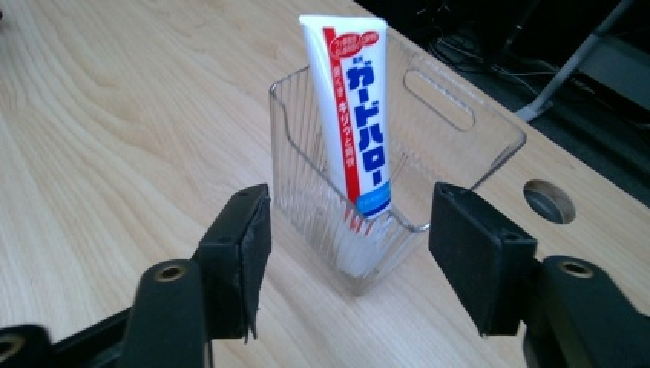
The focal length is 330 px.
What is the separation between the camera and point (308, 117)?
217 millimetres

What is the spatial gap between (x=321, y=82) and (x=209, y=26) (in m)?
0.281

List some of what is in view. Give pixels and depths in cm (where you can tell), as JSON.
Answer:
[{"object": "clear ribbed holder", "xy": [451, 164]}, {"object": "white tube", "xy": [348, 115], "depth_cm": 18.1}]

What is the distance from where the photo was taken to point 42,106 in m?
0.281

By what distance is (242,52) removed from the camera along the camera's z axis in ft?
1.206

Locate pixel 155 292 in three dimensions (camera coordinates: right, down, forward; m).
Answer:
(-0.030, 0.019, 0.059)

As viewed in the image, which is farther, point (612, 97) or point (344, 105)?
point (612, 97)

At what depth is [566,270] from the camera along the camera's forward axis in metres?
0.063

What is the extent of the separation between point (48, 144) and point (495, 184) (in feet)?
1.252

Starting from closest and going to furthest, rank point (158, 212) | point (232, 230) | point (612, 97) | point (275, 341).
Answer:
1. point (232, 230)
2. point (275, 341)
3. point (158, 212)
4. point (612, 97)

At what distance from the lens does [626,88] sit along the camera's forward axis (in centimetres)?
124.4

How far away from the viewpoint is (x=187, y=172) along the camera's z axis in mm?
264

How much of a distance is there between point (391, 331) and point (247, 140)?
19.2cm

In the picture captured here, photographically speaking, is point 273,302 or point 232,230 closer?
point 232,230

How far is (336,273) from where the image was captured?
23.0 centimetres

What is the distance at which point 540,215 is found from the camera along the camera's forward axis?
300mm

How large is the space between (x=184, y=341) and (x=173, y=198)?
0.221 meters

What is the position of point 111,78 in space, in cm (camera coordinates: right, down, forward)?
(-20.1, -9.9, 31.2)
